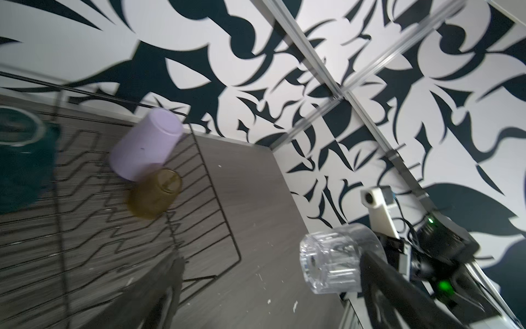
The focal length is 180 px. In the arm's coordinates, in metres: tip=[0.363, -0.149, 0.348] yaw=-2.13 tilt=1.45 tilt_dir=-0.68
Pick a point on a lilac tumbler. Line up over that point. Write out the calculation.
Lilac tumbler: pixel (139, 154)
Going straight down, the gripper lands: below the image
Gap right in the image ≈ -0.095 m
Gap up in the image ≈ 0.222 m
Image right, in the arm's axes = (cos(yaw), sin(yaw)) = (cos(-2.13), sin(-2.13)) = (-0.531, -0.848)
Image up, in the arm's axes = (-sin(yaw), cos(yaw)) = (0.848, -0.531)
Move = gap right · image right + gap up · image up = -0.095 · (-0.531, -0.848) + 0.222 · (0.848, -0.531) = (0.239, -0.037) m
Target = tip + move = (0.363, -0.149) + (0.239, -0.037) = (0.602, -0.186) m
Distance to move = √(0.239² + (-0.037)²) = 0.242 m
Lined up to begin with (within 0.02 m)? 0.242 ≥ 0.02, so no
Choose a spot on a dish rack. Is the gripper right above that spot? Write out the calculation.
Dish rack: pixel (77, 249)
Going straight down, the gripper lands: below the image
Gap right in the image ≈ -0.081 m
Gap up in the image ≈ 0.097 m
Image right, in the arm's axes = (cos(yaw), sin(yaw)) = (cos(-2.13), sin(-2.13)) = (-0.531, -0.848)
Image up, in the arm's axes = (-sin(yaw), cos(yaw)) = (0.848, -0.531)
Move = gap right · image right + gap up · image up = -0.081 · (-0.531, -0.848) + 0.097 · (0.848, -0.531) = (0.125, 0.017) m
Target = tip + move = (0.363, -0.149) + (0.125, 0.017) = (0.488, -0.132) m
Distance to move = √(0.125² + 0.017²) = 0.126 m
Lined up (within 0.02 m)? 0.126 ≥ 0.02, so no
